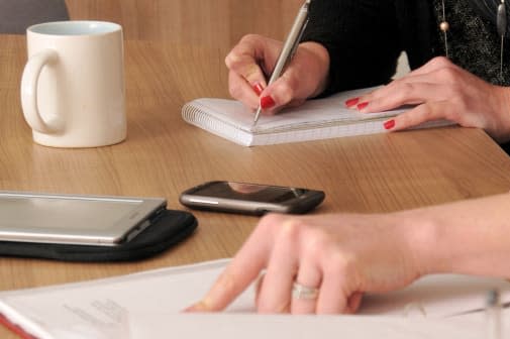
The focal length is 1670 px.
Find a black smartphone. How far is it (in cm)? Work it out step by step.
Position in the image: (250, 198)
Edge pixels: (180, 196), (322, 200)
Apparent size = sqrt((322 - 180)**2 + (200 - 196)**2) = 142 px
Real size ~ 9.9 cm
Distance from the camera = focal length * real size / apparent size = 1670 * 9.9 / 142 = 116.4 cm
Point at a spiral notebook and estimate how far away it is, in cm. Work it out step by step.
Position in the image: (289, 119)
Edge pixels: (184, 119), (448, 121)
Apparent size = sqrt((448 - 184)**2 + (121 - 119)**2) = 264 px
Real size ~ 21.5 cm
Distance from the camera = focal length * real size / apparent size = 1670 * 21.5 / 264 = 136.0 cm
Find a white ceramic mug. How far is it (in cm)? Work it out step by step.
Position in the image: (75, 84)
Edge pixels: (72, 21), (78, 146)
Apparent size = sqrt((78 - 72)**2 + (146 - 21)**2) = 125 px
Real size ~ 9.6 cm
Distance from the camera = focal length * real size / apparent size = 1670 * 9.6 / 125 = 128.3 cm
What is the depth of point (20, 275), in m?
1.058
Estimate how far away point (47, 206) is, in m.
1.130
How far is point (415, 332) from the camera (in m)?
0.950
